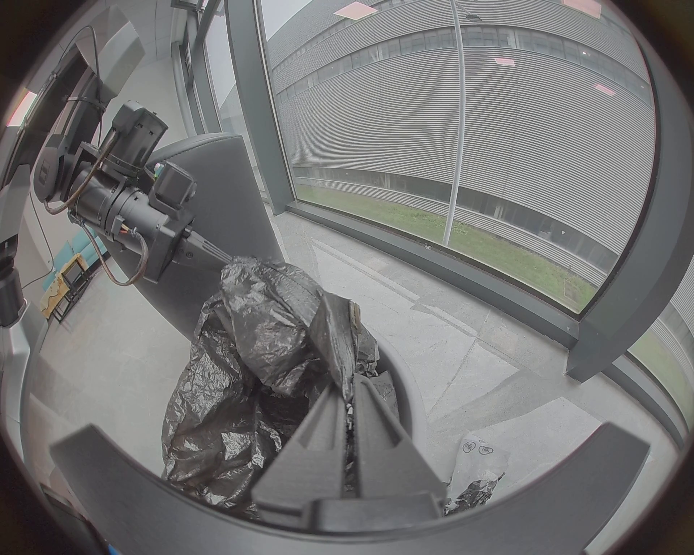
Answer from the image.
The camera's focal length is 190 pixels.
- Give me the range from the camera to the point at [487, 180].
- 0.354 metres
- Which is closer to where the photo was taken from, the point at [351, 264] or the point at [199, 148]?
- the point at [199, 148]
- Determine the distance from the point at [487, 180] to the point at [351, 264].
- 0.463 metres
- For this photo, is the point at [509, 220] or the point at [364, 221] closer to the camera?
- the point at [509, 220]
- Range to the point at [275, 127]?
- 0.781 metres
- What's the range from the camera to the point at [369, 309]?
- 0.482 metres
